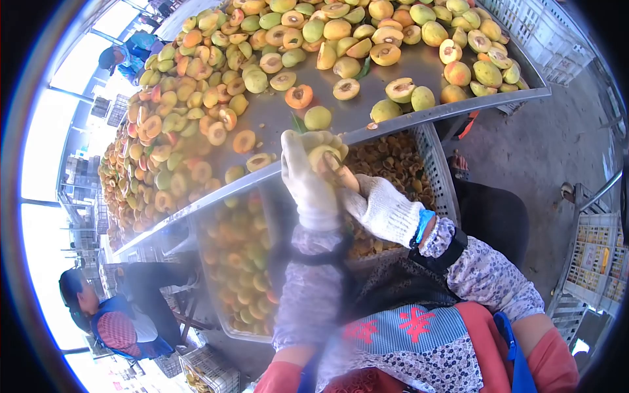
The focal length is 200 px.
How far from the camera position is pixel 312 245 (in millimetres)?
255

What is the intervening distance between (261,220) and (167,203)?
0.281 metres

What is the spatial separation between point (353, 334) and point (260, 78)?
519 millimetres

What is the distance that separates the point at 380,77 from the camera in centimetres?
36.1

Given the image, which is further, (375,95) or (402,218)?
(375,95)

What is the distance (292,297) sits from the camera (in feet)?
0.879

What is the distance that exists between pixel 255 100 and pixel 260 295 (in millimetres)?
550

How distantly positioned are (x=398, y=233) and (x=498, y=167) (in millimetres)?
635

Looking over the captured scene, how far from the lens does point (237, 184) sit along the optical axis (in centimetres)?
35.7

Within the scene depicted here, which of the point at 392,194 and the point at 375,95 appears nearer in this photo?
the point at 392,194

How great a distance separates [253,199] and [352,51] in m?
0.458

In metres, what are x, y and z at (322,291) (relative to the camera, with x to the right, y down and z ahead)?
(-0.013, 0.132, 0.271)

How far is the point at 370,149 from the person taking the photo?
64.3cm

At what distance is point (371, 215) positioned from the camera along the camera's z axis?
24.7cm

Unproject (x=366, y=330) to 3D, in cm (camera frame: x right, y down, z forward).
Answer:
(4.5, 16.3, 21.2)

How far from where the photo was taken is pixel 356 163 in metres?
0.644

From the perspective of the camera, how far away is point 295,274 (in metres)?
0.269

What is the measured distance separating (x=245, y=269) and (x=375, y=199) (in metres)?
0.492

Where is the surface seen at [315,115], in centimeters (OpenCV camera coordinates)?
(-3.0, -15.8, 35.1)

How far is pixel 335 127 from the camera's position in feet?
1.188
